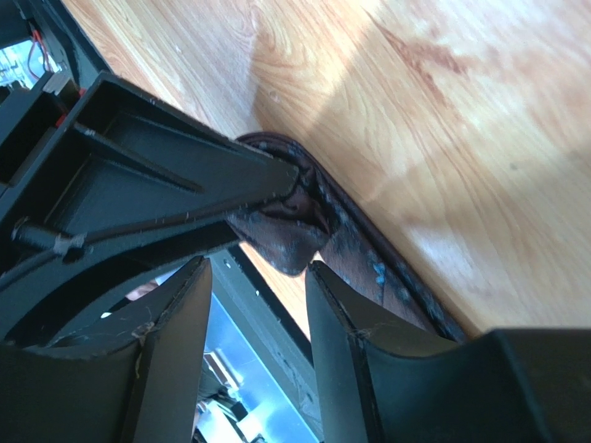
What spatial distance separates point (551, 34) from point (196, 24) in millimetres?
137

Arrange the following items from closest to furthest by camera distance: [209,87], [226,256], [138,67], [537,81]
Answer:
[537,81]
[209,87]
[138,67]
[226,256]

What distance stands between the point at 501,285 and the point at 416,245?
0.090ft

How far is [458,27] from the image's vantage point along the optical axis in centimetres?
8.8

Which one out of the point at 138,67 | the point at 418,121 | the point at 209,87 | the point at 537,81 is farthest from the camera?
the point at 138,67

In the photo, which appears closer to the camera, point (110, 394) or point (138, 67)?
point (110, 394)

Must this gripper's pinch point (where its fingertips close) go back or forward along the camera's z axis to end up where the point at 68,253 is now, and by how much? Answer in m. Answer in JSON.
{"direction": "back", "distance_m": 0.031}

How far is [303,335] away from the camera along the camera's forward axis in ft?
0.924

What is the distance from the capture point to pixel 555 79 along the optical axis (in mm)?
80

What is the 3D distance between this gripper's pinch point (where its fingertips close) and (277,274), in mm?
103

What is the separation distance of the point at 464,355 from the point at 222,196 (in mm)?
114

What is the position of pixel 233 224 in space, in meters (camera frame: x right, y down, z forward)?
(-0.026, 0.001, 0.163)

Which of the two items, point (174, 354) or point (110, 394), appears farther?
point (174, 354)

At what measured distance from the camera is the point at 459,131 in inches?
3.97

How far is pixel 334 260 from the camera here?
0.178 meters

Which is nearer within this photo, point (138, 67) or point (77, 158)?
point (77, 158)

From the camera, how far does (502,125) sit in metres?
0.092

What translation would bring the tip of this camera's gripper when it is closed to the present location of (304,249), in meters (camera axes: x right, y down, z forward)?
(0.018, -0.006, 0.008)

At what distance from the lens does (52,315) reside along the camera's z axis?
0.475 ft

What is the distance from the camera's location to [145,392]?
6.2 cm

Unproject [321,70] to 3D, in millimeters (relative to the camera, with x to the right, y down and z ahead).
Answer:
(8, -47, 125)

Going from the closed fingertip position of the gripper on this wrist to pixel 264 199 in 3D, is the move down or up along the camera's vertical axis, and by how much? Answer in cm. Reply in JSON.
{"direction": "up", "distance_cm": 2.5}

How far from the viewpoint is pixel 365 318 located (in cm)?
8.9

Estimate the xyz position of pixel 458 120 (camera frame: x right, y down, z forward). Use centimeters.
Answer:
(3.9, -2.4, 9.9)

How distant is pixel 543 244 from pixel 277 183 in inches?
3.26

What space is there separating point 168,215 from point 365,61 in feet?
0.262
